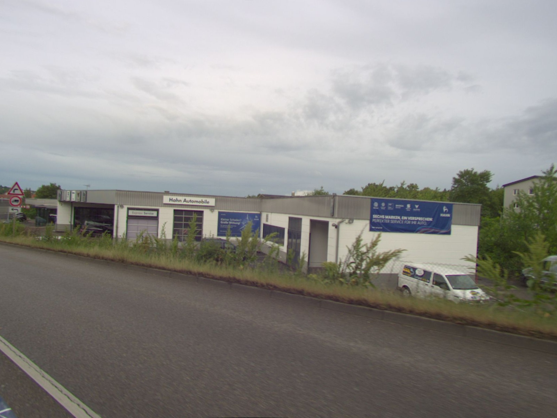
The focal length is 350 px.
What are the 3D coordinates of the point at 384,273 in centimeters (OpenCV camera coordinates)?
(648, 387, 2208)

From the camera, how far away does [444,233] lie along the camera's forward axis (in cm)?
2333

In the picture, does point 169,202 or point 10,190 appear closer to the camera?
point 10,190

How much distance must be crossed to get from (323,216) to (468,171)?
73.2 m

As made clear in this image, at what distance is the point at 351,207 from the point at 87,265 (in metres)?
15.4

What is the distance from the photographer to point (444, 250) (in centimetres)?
2348

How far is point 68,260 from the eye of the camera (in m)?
11.0

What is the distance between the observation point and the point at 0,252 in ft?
44.1

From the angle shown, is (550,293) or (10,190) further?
(550,293)

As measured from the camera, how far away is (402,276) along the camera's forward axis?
67.4 feet

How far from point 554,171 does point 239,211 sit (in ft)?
88.6

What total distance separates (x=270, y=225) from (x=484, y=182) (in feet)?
221

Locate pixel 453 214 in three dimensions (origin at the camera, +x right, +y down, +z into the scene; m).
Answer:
(11.29, 0.36, 23.57)

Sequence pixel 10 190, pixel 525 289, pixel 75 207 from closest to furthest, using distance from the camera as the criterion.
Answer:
pixel 10 190, pixel 525 289, pixel 75 207

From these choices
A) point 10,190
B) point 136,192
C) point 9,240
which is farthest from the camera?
point 136,192

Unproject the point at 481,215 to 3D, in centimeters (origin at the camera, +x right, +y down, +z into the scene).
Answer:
(1343, 40, 2423)

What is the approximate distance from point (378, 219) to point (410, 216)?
2208 mm

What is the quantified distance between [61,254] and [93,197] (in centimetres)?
2827

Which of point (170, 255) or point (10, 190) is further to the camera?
point (10, 190)

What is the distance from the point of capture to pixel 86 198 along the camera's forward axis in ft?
125

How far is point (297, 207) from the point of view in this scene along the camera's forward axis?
2717cm

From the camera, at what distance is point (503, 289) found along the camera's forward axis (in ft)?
82.7

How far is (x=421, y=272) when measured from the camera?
19413 mm
